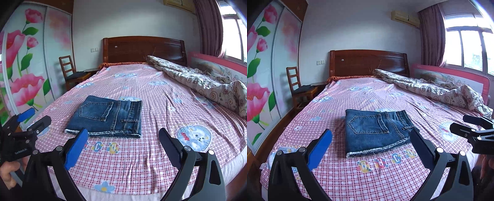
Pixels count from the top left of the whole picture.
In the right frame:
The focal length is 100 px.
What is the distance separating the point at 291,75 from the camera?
1037mm

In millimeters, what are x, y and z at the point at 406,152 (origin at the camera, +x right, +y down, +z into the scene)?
(113, 147, 251)

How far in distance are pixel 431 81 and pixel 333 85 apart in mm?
1599

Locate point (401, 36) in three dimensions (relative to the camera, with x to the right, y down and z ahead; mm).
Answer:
(774, -1712, 1858)

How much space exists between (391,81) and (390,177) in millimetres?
1232

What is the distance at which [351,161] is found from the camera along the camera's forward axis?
0.222 meters

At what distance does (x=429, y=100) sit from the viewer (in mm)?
674

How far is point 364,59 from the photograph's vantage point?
5.926 feet

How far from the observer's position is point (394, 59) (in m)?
1.976

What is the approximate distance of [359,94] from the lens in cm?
82.7

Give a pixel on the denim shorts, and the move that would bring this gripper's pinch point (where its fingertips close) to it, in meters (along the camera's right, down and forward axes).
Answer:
(377, 131), offset (0.022, 0.056, 0.177)

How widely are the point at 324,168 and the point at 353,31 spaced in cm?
224.2

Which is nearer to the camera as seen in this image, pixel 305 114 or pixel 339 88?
pixel 305 114

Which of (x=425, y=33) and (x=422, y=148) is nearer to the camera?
(x=422, y=148)

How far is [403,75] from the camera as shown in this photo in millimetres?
2033

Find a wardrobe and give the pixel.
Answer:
(262, 65)

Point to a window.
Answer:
(469, 48)

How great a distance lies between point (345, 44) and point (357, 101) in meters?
1.640

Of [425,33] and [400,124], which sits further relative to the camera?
[425,33]

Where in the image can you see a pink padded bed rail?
(452, 77)

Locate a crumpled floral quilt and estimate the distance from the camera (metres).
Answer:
[432,89], 0.749 metres

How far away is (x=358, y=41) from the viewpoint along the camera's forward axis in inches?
67.05

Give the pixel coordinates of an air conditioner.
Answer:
[406,18]
